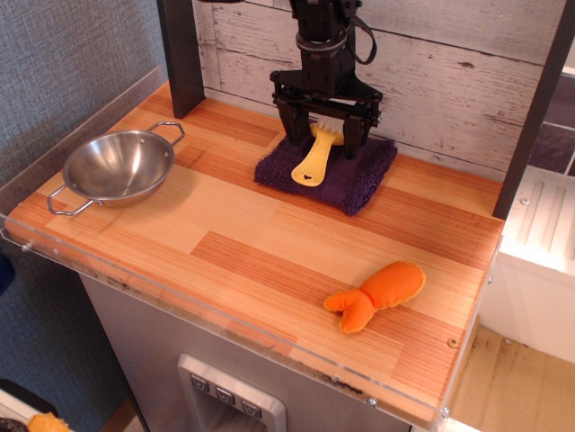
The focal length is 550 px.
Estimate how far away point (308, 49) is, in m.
0.419
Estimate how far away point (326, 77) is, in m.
0.440
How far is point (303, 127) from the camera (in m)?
0.512
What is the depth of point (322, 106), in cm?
47.3
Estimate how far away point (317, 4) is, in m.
0.398
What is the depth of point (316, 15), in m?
0.406
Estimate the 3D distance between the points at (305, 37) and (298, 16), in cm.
1.7
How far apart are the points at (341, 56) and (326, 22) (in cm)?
4.0
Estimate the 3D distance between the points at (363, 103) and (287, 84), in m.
0.068
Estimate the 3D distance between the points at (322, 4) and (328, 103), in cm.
9.5
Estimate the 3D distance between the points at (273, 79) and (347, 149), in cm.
8.9
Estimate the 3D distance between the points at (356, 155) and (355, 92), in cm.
5.9
